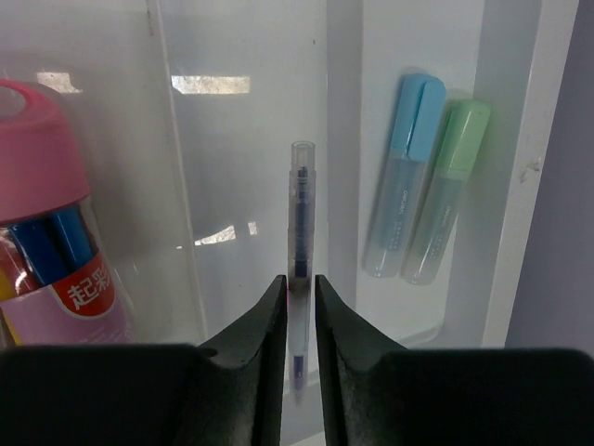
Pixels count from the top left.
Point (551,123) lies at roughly 10.4 inches from the camera.
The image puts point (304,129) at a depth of 7.2 inches.
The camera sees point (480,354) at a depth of 1.3 inches.
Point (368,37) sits 7.1 inches from the camera.
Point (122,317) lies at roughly 5.7 inches from the camera.
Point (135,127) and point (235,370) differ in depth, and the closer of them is point (235,370).
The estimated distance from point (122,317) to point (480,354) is 5.7 inches.
